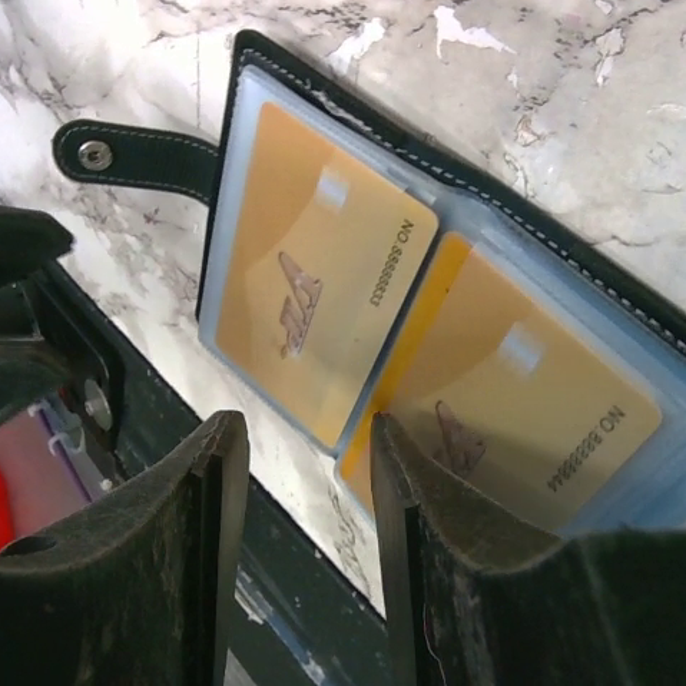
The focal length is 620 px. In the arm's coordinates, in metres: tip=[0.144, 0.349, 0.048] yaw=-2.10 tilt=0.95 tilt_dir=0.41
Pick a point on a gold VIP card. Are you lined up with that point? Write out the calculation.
Gold VIP card: at (335, 234)
Going straight down, the gripper lands at: (370, 397)
Gap right in the picture ≈ -0.007 m
Gap up in the picture ≈ 0.042 m
Picture right, in the arm's axes = (cos(yaw), sin(yaw)) = (cos(-2.10), sin(-2.10)) = (-0.505, -0.863)
Picture up, in the arm's axes = (-sin(yaw), cos(yaw)) = (0.863, -0.505)
Move = gap right · picture right + gap up · picture up = -0.007 · (-0.505, -0.863) + 0.042 · (0.863, -0.505) = (0.040, -0.015) m
New position = tip + move = (0.144, 0.349) + (0.040, -0.015) = (0.184, 0.334) m
Distance to move = √(0.040² + (-0.015)²) = 0.043 m
Lined up (within 0.02 m)? 0.043 ≥ 0.02, so no
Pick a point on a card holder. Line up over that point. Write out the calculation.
Card holder: at (348, 176)
Going straight down, the gripper lands at: (370, 397)
Gap right in the picture ≈ -0.001 m
Gap up in the picture ≈ 0.056 m
Picture right, in the arm's axes = (cos(yaw), sin(yaw)) = (cos(-2.10), sin(-2.10)) = (-0.505, -0.863)
Picture up, in the arm's axes = (-sin(yaw), cos(yaw)) = (0.863, -0.505)
Move = gap right · picture right + gap up · picture up = -0.001 · (-0.505, -0.863) + 0.056 · (0.863, -0.505) = (0.049, -0.027) m
New position = tip + move = (0.144, 0.349) + (0.049, -0.027) = (0.193, 0.322) m
Distance to move = √(0.049² + (-0.027)²) = 0.056 m
Already lined up (within 0.02 m)? 0.056 ≥ 0.02, so no
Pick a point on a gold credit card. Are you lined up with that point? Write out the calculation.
Gold credit card: at (516, 407)
Going straight down, the gripper lands at: (370, 397)
Gap right in the picture ≈ 0.043 m
Gap up in the picture ≈ 0.014 m
Picture right, in the arm's axes = (cos(yaw), sin(yaw)) = (cos(-2.10), sin(-2.10)) = (-0.505, -0.863)
Picture up, in the arm's axes = (-sin(yaw), cos(yaw)) = (0.863, -0.505)
Move = gap right · picture right + gap up · picture up = 0.043 · (-0.505, -0.863) + 0.014 · (0.863, -0.505) = (-0.010, -0.044) m
New position = tip + move = (0.144, 0.349) + (-0.010, -0.044) = (0.134, 0.305) m
Distance to move = √((-0.010)² + (-0.044)²) = 0.045 m
Lined up (within 0.02 m)? 0.045 ≥ 0.02, so no
